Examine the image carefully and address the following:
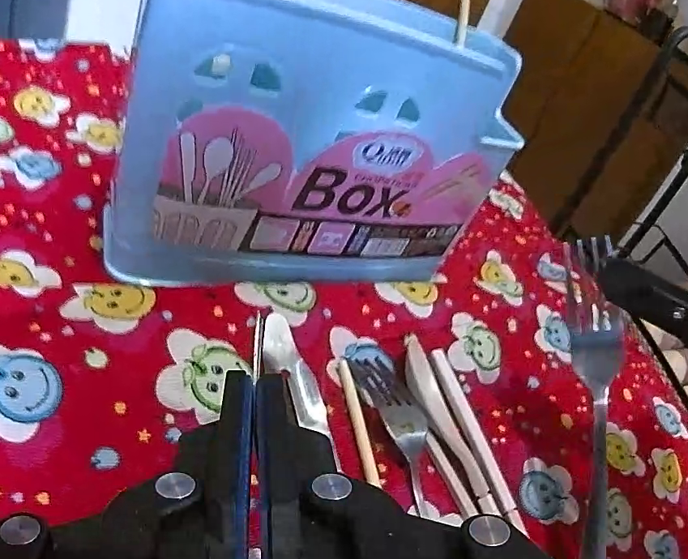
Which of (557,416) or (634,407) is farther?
(634,407)

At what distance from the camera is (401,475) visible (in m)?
0.192

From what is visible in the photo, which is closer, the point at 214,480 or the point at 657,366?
the point at 214,480

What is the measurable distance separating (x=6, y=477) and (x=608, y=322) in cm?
23.9

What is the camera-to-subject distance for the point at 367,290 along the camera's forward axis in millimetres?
250

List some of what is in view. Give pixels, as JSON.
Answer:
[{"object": "thin metal fork", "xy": [258, 341]}]

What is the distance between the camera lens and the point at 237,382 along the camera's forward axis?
0.366 feet

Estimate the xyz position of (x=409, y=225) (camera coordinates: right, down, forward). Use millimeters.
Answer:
(33, -26, 248)

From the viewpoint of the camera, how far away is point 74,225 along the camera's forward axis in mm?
225

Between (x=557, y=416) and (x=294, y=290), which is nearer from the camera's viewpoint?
(x=294, y=290)

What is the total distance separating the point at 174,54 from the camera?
0.148 m

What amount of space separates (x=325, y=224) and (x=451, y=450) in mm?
116

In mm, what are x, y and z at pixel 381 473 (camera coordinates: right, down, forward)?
(17, 77, 189)

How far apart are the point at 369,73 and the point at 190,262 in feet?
0.367

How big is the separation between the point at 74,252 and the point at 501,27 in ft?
4.735

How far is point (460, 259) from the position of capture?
33.5cm

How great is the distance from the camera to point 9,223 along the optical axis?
0.674 feet

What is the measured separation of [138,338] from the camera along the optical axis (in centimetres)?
17.6
